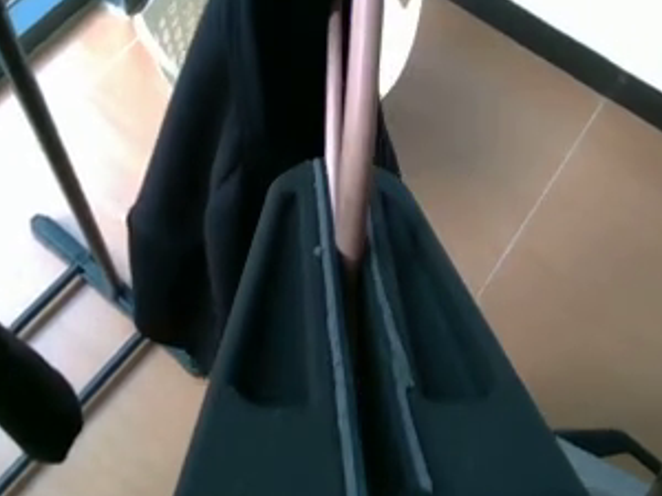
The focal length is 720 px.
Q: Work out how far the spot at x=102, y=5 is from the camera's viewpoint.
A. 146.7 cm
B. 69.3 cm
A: A
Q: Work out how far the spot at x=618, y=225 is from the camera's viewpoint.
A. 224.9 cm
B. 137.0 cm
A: B
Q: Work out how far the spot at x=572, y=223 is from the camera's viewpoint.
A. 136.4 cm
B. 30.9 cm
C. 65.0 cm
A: A
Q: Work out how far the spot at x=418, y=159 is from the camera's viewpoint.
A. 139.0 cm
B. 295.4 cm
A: A
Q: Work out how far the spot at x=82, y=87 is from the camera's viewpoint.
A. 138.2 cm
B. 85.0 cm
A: A
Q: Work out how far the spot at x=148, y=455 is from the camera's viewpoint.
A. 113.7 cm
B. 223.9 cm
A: A
